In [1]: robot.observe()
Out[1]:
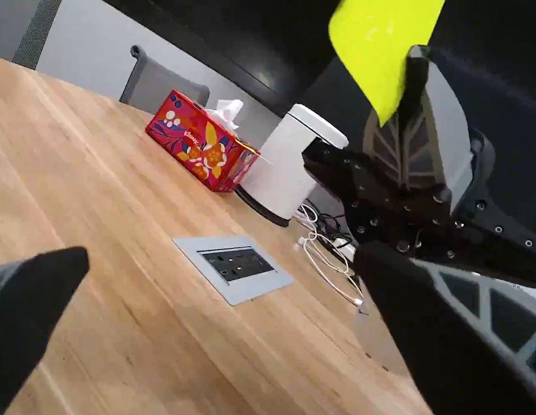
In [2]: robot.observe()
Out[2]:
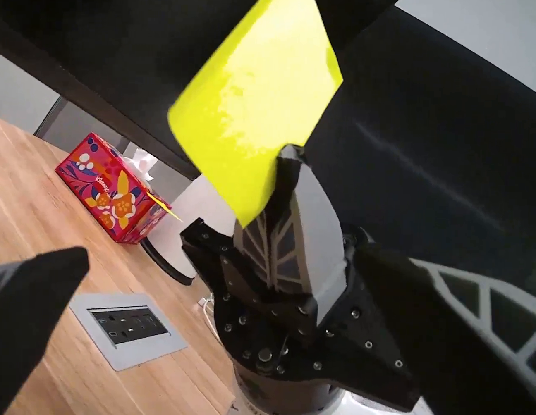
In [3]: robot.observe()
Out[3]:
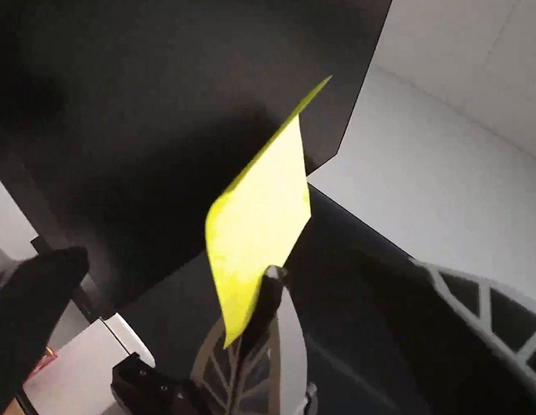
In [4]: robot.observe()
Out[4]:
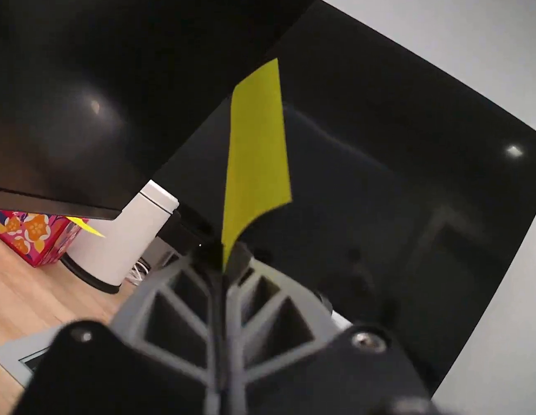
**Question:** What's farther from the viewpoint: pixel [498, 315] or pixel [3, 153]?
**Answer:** pixel [498, 315]

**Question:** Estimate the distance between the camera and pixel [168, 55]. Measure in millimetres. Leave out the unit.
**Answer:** 256

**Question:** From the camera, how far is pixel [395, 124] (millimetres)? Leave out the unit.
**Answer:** 1334

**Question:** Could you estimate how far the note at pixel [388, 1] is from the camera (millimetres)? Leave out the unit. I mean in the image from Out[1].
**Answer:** 125

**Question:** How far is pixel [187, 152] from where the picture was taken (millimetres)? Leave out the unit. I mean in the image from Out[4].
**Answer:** 1342

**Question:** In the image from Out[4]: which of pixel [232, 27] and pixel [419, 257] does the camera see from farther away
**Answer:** pixel [419, 257]

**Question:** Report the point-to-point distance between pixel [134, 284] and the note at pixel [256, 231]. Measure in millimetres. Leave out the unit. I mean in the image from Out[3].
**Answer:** 297

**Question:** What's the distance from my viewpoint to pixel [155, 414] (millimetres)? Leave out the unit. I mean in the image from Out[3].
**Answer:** 197

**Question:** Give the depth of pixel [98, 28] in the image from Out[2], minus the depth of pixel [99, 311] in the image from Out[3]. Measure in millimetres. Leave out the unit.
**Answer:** -181

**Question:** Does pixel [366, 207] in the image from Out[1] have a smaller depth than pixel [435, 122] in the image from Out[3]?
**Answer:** yep

